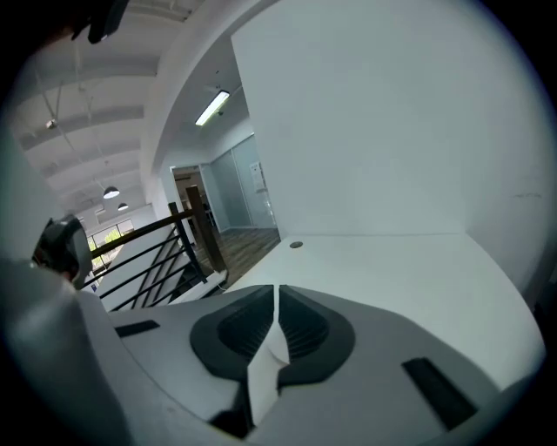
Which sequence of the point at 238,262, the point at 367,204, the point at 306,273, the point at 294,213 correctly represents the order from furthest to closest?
1. the point at 238,262
2. the point at 294,213
3. the point at 367,204
4. the point at 306,273

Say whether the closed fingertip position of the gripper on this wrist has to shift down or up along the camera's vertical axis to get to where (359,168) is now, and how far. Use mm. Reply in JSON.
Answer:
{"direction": "up", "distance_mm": 253}

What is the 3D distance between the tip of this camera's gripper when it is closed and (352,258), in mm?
416

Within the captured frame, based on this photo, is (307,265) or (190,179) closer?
(307,265)

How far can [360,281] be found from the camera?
31.2cm

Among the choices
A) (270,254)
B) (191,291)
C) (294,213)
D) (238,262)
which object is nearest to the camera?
(270,254)

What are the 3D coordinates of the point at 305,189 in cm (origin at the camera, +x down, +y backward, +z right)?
(-14.8, -58.8, 13.0)

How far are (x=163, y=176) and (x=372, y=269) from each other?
5.037 m

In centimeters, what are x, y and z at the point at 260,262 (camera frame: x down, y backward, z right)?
(17.7, -55.0, -7.4)

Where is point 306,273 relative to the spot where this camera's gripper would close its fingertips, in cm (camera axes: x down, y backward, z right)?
(12.1, -30.7, 10.3)

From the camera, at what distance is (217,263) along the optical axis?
6.529 feet

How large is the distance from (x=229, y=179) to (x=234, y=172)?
0.396 m

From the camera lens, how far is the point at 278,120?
1.717 feet

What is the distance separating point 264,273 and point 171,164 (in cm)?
480.8

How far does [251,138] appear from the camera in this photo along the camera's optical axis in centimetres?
301.2

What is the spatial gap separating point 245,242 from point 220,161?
2.825 metres

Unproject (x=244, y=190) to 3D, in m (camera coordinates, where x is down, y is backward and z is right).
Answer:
(-0.951, -3.869, -1.021)

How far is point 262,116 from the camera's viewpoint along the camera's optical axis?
1.823 ft

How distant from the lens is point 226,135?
3.229 metres

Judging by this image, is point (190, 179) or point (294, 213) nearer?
point (294, 213)

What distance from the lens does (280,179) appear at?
643mm

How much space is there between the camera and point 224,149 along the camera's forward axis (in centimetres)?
351.1

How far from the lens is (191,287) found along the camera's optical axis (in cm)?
185.1

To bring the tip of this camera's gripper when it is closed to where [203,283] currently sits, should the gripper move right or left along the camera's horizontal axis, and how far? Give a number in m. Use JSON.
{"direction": "left", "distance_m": 1.220}

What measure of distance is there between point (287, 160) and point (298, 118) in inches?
7.73

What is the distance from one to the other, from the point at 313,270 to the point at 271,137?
0.615 m

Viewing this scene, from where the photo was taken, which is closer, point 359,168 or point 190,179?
point 359,168
